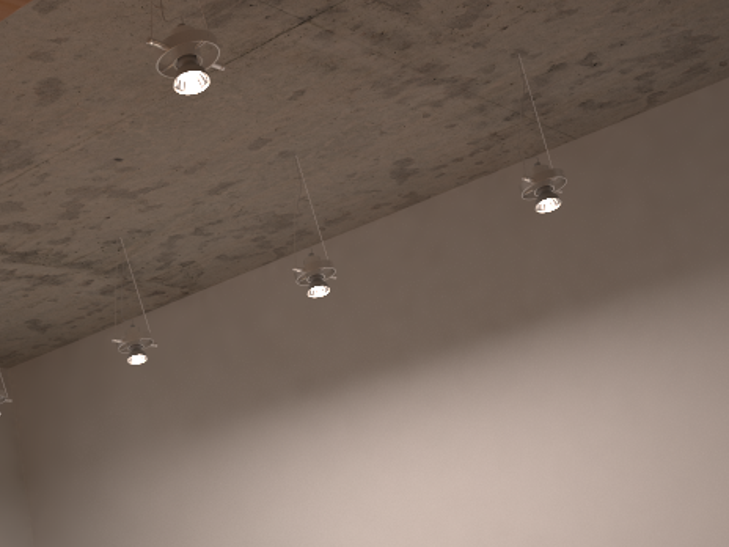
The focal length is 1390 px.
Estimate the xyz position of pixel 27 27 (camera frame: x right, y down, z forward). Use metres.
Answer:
(-0.83, -0.60, 3.50)

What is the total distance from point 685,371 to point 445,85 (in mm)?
1247

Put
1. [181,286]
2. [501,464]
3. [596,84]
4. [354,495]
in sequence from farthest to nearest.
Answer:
[181,286] > [354,495] > [501,464] > [596,84]

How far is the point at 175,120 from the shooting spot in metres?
4.22

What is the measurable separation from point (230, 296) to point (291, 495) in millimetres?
898

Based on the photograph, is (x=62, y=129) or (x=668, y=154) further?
(x=668, y=154)

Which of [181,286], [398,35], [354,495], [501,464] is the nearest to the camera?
[398,35]

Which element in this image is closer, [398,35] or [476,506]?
[398,35]

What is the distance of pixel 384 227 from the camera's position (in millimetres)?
5477

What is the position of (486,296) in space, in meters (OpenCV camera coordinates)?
(0.44, 0.09, 5.18)

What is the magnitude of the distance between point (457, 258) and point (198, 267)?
3.54 ft

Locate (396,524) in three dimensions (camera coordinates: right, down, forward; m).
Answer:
(0.13, 0.95, 5.26)

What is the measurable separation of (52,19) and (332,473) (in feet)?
8.20

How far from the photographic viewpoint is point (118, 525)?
19.9ft

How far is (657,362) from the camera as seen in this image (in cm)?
478

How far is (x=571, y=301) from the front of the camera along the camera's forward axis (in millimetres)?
4991

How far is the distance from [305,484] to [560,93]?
72.9 inches

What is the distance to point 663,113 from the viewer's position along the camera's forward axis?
4900 millimetres

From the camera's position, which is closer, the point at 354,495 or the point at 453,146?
the point at 453,146

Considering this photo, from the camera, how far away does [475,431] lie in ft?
16.8

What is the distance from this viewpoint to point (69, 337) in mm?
6283

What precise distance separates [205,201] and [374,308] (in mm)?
879

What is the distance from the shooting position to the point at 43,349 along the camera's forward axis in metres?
6.40
